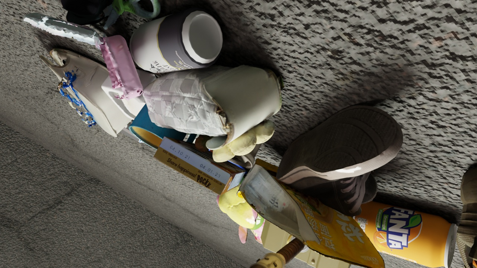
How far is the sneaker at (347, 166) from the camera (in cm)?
44.0
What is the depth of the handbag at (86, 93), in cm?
70.6
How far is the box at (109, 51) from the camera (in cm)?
45.4
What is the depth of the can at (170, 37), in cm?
41.1
